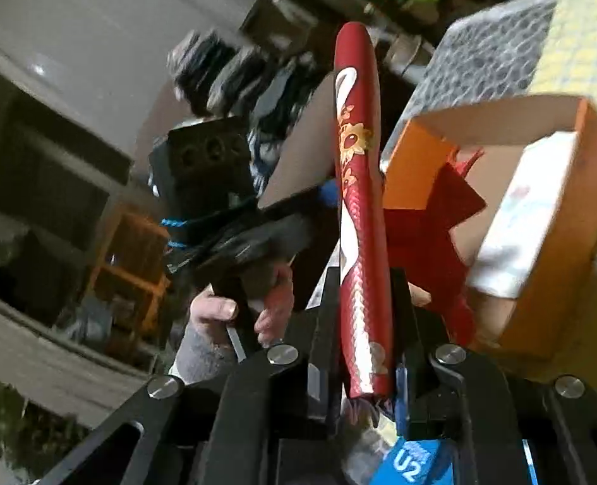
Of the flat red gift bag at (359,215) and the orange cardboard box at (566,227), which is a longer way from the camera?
The orange cardboard box is farther.
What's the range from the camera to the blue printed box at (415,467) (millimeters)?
327 millimeters or so.
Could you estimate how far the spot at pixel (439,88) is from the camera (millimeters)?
670 millimeters from the camera.
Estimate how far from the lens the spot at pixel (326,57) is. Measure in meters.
The depth is 1.212 meters.
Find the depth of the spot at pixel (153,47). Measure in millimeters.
It's roughly 1580 millimeters from the lens.
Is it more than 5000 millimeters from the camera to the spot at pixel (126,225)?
No
